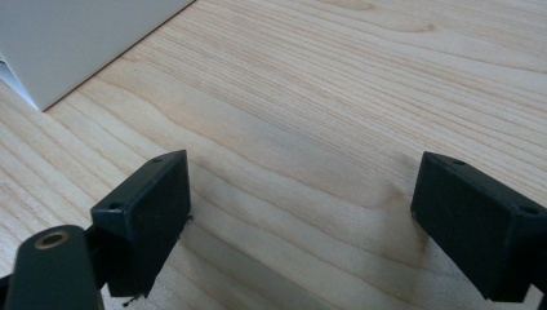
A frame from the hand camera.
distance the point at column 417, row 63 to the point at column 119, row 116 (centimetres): 17.6
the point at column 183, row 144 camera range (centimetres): 14.9
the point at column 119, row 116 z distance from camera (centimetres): 15.8
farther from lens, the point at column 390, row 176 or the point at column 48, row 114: point at column 48, row 114
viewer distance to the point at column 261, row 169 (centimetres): 13.9
